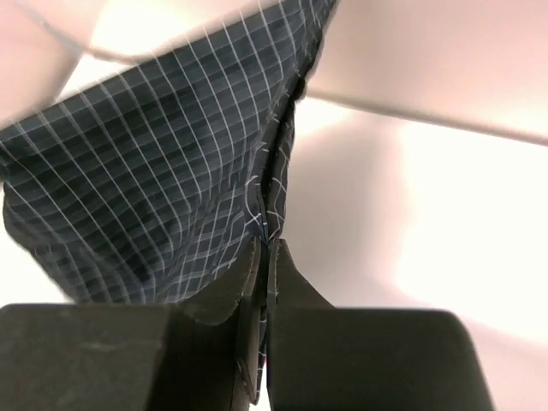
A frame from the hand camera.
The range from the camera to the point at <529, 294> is 32.4 centimetres.
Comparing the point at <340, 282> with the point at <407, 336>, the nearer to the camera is the point at <407, 336>.
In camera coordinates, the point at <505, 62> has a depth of 27.9 centimetres.
